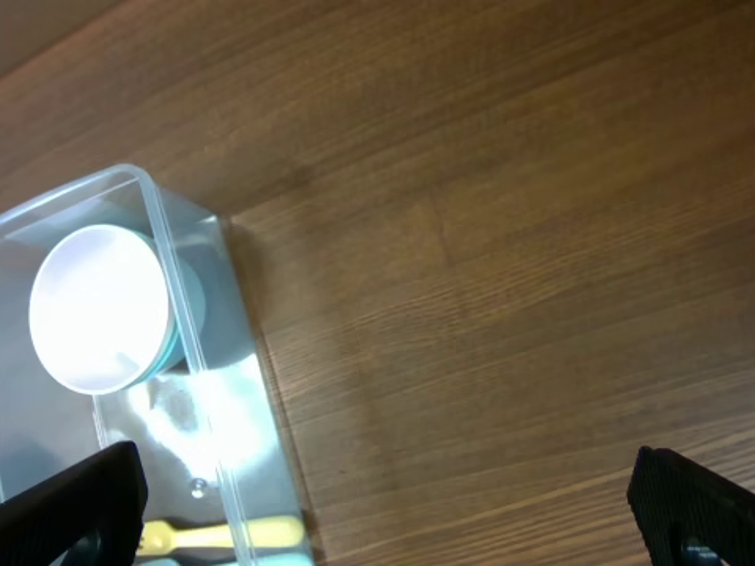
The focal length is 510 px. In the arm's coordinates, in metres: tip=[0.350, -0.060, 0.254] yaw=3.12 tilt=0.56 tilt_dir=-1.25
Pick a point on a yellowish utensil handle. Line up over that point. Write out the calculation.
Yellowish utensil handle: at (274, 532)
Spot straight below the gripper: (483, 368)
Offset right in the image ≈ -0.137 m
Offset up in the image ≈ -0.109 m
Image right, in the arm's axes = (cos(yaw), sin(yaw)) = (cos(3.12), sin(3.12)) = (-1.000, 0.022)
Image up, in the arm's axes = (-sin(yaw), cos(yaw)) = (-0.022, -1.000)
Move = offset right × image right + offset up × image up = -0.137 × (-1.000, 0.022) + (-0.109) × (-0.022, -1.000) = (0.139, 0.106) m
Target = tip + move = (0.350, -0.060) + (0.139, 0.106) = (0.489, 0.046) m
Length of the move = √(0.139² + 0.106²) = 0.175 m
Lined up before the move (within 0.02 m)? 0.175 ≥ 0.02, so no
